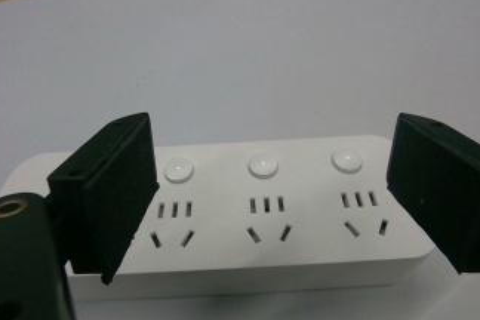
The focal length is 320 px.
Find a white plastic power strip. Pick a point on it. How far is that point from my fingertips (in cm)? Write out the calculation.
Where the fingertips would meet: at (277, 152), depth ≈ 11.2 cm
White plastic power strip: at (276, 217), depth ≈ 14.5 cm
Ahead = object depth - fingertip depth = 14.5 - 11.2 = 3.3 cm
Right of the fingertips ≈ 0.2 cm
Down from the fingertips ≈ 3.0 cm
Straight-line distance = sqrt(ahead^2 + right^2 + down^2) = sqrt(3.3^2 + 0.2^2 + 3.0^2) = 4.5 cm
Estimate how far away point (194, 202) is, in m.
0.152
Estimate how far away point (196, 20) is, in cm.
32.9
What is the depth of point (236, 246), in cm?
13.7
